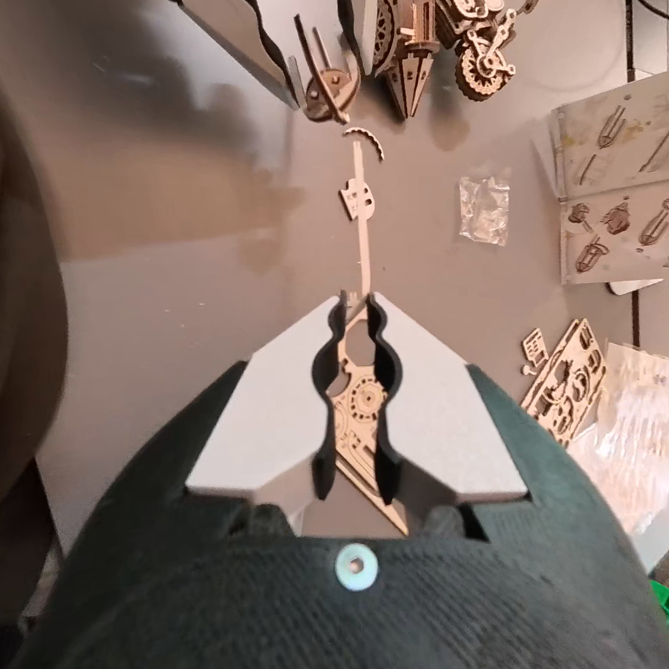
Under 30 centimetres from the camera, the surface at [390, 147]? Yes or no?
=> Yes
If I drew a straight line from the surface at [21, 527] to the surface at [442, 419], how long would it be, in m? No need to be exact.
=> 0.21 metres
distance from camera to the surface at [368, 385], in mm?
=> 245 millimetres
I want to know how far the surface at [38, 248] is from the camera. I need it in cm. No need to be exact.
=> 15 centimetres
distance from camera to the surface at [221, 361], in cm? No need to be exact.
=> 20 centimetres
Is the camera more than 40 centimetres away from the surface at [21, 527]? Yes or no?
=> No
